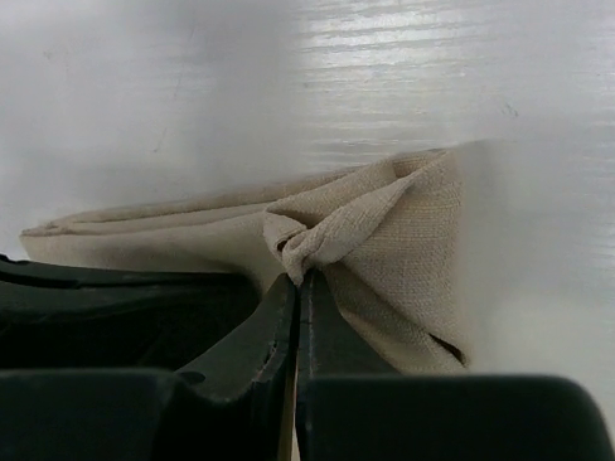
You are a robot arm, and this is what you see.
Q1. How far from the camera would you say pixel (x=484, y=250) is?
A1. 15.5 centimeters

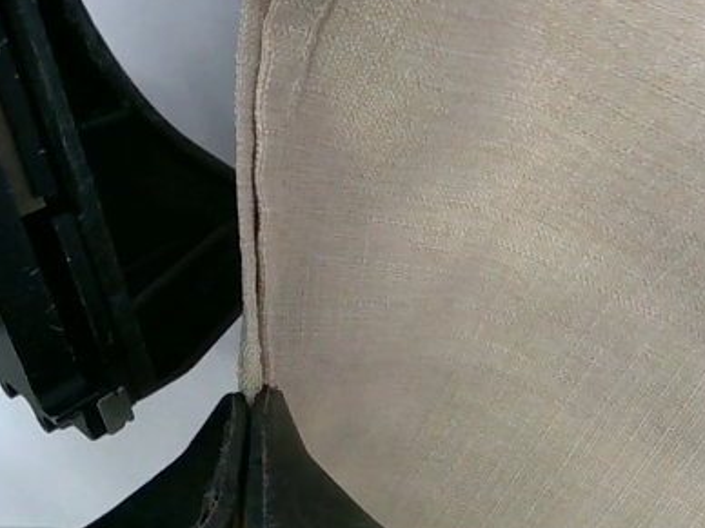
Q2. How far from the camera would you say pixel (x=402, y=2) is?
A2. 19.5 centimeters

